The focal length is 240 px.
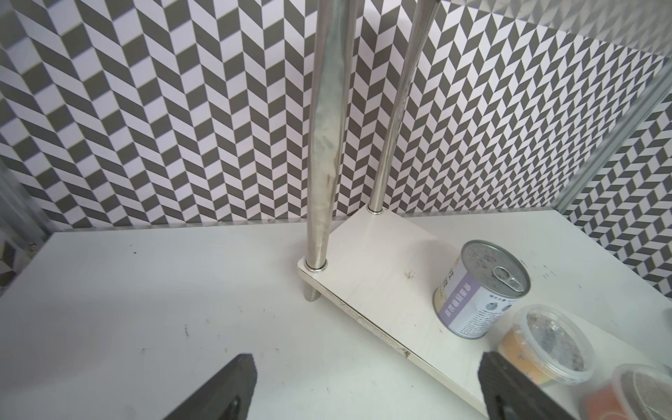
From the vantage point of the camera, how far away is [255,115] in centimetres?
34.3

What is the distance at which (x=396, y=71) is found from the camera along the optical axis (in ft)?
1.195

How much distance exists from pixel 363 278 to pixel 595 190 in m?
0.800

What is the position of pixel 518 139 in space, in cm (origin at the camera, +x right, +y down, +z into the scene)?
(36.4, -18.1, 52.9)

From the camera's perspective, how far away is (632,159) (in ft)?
2.018

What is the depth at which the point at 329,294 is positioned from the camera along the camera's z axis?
288 mm

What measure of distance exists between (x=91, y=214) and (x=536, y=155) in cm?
88.9

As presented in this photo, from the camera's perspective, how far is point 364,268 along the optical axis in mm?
319

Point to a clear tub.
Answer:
(546, 345)

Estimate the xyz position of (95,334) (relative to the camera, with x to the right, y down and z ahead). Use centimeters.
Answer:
(-29.7, 11.5, 26.6)

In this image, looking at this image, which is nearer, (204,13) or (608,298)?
(204,13)

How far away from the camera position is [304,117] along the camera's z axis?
1.193 ft

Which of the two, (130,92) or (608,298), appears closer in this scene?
(130,92)

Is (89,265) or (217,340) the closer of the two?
(217,340)

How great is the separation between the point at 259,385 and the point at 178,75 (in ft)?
1.181

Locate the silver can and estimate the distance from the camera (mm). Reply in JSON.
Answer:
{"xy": [480, 291], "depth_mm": 247}

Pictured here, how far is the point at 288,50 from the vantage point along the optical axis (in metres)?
0.309

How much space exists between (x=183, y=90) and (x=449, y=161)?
0.471 metres

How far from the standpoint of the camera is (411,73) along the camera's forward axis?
0.987ft
